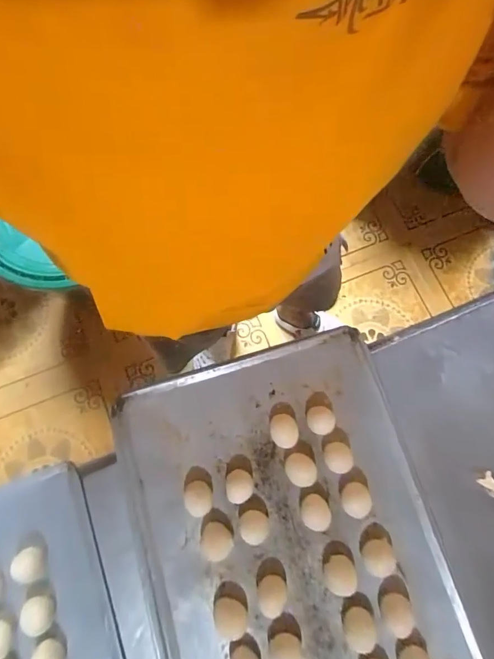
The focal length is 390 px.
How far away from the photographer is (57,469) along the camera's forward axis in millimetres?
523

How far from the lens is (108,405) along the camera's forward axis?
1390 millimetres

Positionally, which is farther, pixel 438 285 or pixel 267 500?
pixel 438 285

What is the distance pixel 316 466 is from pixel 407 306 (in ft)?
3.713

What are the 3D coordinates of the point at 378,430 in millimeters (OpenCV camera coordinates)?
(174, 131, 537)

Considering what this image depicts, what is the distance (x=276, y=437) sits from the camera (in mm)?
503

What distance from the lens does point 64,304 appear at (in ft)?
4.510

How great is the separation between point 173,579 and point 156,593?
0.024m

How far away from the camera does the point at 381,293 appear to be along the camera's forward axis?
1.492 m

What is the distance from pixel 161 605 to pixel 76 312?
111.5 centimetres

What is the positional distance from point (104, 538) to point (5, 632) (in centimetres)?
14.0

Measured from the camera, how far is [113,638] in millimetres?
513

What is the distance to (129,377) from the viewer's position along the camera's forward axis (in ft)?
4.606

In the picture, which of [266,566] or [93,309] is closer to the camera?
[266,566]

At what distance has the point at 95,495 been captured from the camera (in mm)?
525

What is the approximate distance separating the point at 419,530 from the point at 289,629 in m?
0.189

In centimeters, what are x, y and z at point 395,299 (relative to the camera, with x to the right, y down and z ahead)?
(56.4, -11.8, 148.6)

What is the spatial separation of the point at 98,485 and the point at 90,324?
97.6 cm

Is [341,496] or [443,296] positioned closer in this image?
[341,496]

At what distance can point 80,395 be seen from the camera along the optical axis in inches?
53.77

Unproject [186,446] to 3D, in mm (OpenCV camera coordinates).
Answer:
(-79, 148, 513)
